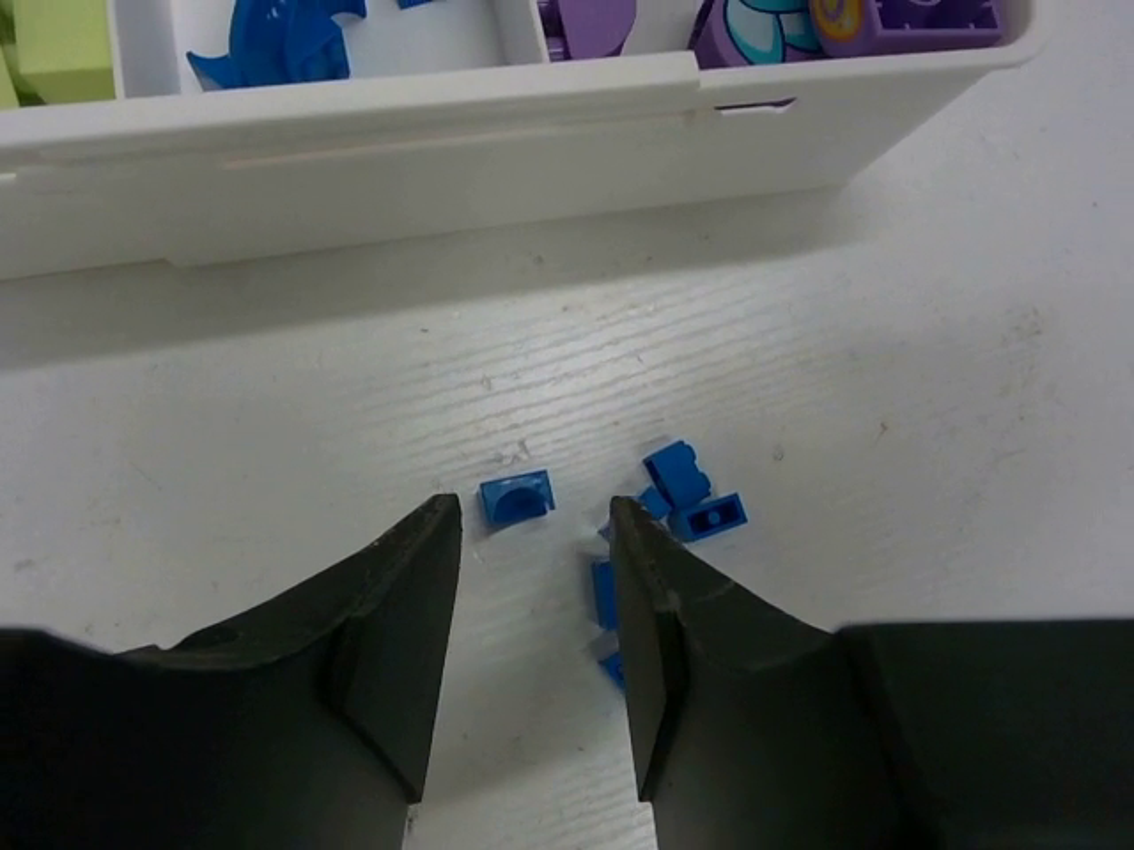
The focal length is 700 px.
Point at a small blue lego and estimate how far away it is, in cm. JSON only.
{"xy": [514, 500], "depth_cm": 16.4}
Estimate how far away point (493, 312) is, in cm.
18.1
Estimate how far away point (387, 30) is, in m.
0.187
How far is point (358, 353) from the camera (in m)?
0.174
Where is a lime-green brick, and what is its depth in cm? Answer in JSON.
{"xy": [61, 34], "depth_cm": 13.9}
